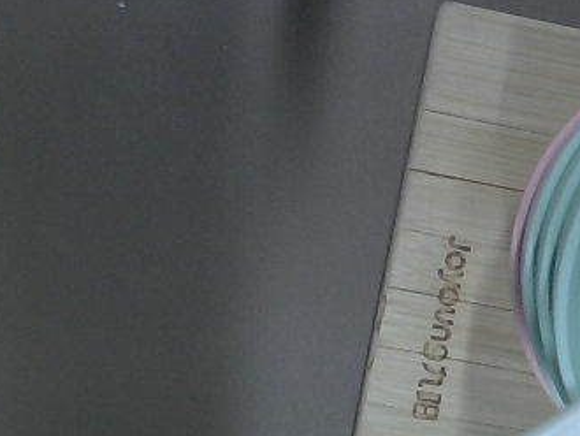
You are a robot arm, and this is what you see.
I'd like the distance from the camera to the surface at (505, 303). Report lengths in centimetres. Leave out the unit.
29.8

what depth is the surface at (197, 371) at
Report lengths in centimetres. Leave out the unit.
32.3

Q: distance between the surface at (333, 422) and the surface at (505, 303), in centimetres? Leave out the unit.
8.3

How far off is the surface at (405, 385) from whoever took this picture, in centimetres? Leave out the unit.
30.2

